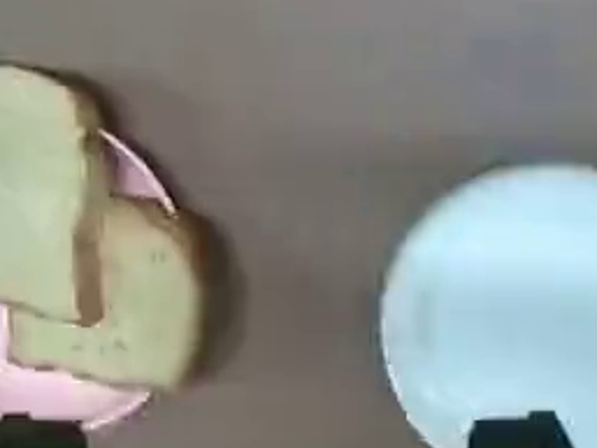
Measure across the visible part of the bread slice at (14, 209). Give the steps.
Physical size ≈ 13.8 cm
Edge pixels: (9, 305), (23, 69)
Apparent size = sqrt((23 - 9)^2 + (305 - 69)^2) = 236 px
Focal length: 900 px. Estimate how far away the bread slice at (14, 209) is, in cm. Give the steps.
Depth = focal length * physical size / apparent size = 900 * 13.8 / 236 = 52.6 cm
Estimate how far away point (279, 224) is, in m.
0.527
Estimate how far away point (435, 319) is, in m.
0.489
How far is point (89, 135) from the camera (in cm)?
50.1
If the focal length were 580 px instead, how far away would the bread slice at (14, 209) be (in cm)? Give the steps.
Depth = focal length * physical size / apparent size = 580 * 13.8 / 236 = 33.9 cm
